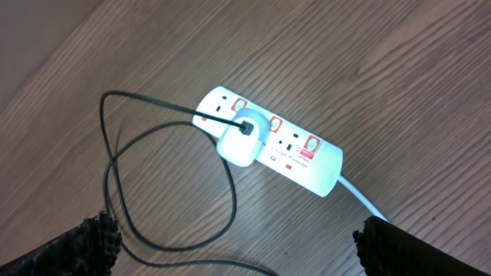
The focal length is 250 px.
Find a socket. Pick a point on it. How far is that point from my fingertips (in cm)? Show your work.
Where the fingertips would meet: pixel (242, 228), depth: about 9.5 cm
Socket: pixel (297, 153), depth: about 31.6 cm
Ahead = object depth - fingertip depth = 31.6 - 9.5 = 22.1 cm
Right of the fingertips: about 6.9 cm
Down from the fingertips: about -1.4 cm
Straight-line distance = sqrt(ahead^2 + right^2 + down^2) = sqrt(22.1^2 + 6.9^2 + (-1.4)^2) = 23.2 cm
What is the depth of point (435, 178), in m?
0.312
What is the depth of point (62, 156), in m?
0.406
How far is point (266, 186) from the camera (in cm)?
34.7
